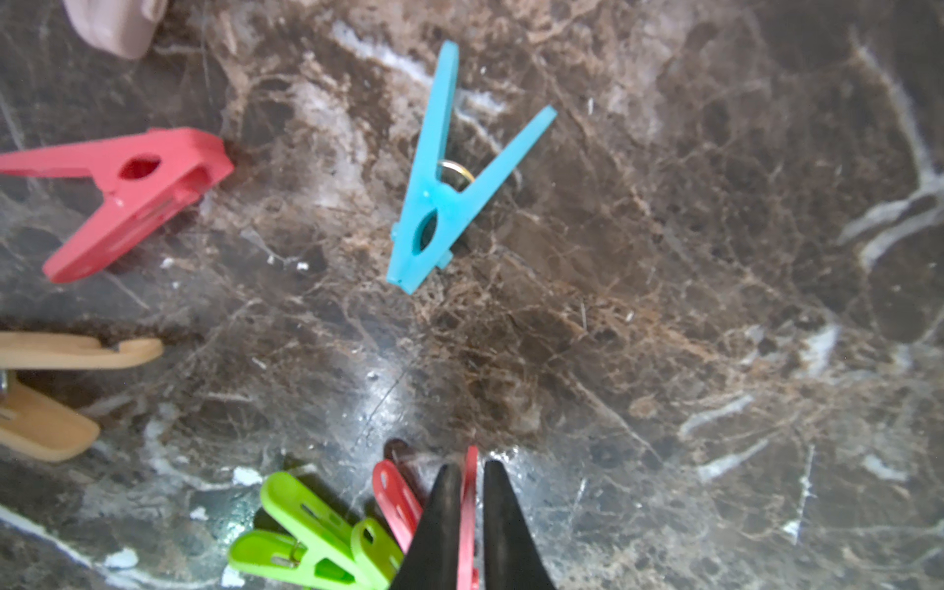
How far away from the fingertips is the red clothespin near (398, 498)? Measure in centimeters.
Answer: 2.5 cm
